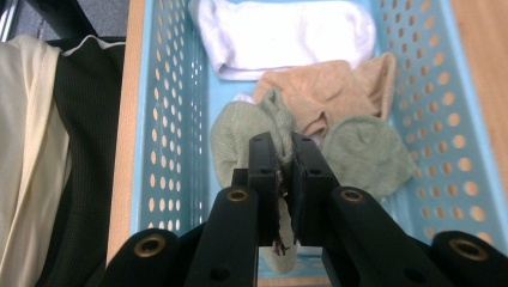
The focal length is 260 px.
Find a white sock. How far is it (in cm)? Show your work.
Location: (280, 32)
Endpoints: (203, 40), (375, 40)
Apparent size = 375 - 203 = 172 px
True size ≈ 16.6 cm
Distance from the camera = focal length * true size / apparent size = 260 * 16.6 / 172 = 25.1 cm
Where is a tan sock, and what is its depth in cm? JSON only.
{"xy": [326, 90], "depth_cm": 22.0}
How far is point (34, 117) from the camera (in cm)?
24.4
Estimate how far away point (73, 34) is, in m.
0.483
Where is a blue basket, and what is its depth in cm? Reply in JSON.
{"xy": [162, 120], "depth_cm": 18.5}
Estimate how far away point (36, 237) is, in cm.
22.7
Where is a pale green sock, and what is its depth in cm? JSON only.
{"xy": [240, 140], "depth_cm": 11.1}
